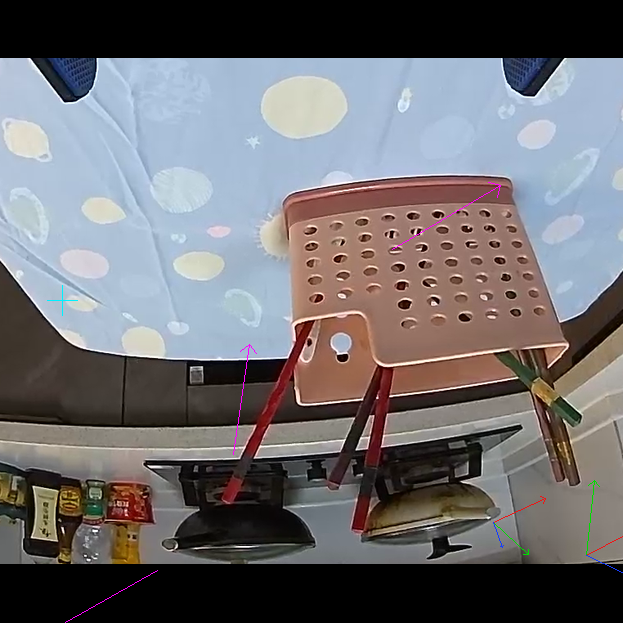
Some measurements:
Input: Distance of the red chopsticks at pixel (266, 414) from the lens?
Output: 348 mm
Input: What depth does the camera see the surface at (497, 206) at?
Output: 366 mm
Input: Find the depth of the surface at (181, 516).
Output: 1321 mm
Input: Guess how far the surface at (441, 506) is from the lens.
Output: 991 mm
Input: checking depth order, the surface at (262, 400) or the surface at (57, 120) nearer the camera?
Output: the surface at (57, 120)
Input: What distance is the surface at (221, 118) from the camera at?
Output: 300 mm
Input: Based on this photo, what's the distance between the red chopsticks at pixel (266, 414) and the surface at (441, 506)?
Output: 790 mm
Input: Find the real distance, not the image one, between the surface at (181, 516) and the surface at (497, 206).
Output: 1267 mm
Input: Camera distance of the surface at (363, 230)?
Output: 355 mm
